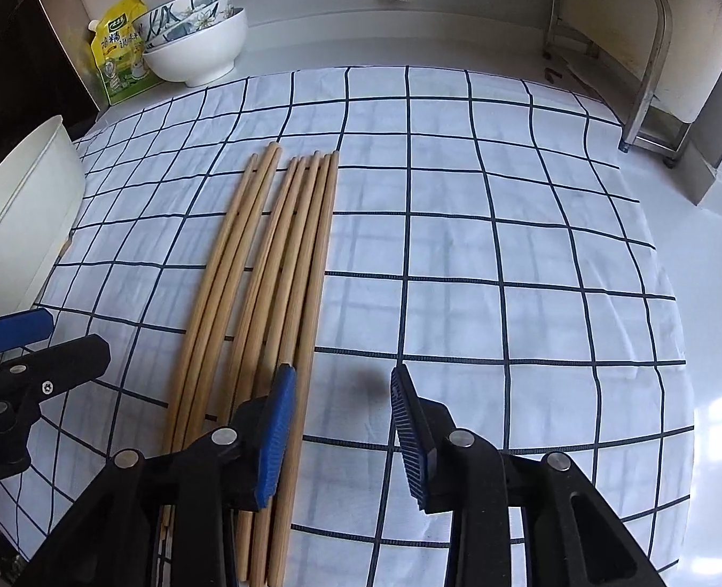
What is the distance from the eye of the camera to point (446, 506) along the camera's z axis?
0.066 meters

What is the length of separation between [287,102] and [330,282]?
0.585 ft

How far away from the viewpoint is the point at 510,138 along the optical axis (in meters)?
0.204

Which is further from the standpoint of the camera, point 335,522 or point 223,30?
point 223,30

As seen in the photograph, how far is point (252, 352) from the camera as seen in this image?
14.0 cm

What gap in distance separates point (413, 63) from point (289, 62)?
5.74 inches

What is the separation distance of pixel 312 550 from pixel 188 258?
0.166m

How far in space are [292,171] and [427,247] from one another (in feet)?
0.327

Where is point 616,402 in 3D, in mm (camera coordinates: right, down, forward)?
(122, 50, 114)

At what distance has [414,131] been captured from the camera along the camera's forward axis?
0.696 feet

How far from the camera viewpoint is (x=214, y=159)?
0.219 meters

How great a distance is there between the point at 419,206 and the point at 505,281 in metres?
0.062

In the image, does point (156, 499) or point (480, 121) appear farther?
point (480, 121)

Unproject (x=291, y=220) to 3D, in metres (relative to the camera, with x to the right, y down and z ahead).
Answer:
(-0.038, -0.041, 0.177)

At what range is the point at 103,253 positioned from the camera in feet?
0.608

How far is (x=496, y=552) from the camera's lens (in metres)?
0.043

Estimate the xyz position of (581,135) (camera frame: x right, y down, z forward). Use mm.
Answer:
(173, -122, 191)

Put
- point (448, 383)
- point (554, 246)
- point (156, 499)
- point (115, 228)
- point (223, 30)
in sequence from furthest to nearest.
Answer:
point (223, 30), point (115, 228), point (554, 246), point (448, 383), point (156, 499)

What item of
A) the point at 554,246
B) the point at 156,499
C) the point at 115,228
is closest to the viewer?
the point at 156,499

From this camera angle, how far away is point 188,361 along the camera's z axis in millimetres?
140

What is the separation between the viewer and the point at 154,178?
21.9 cm

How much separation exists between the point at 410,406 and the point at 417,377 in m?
0.042
